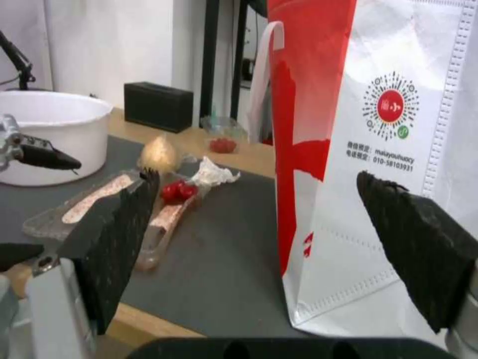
What's the distance to the small round red logo from the camera position? Use centimeters. Tell me briefly.
Maybe 22 cm.

What gripper opening do I need for the small round red logo? Use centimeters. Tell me briefly.
About 2 cm, judging by the image.

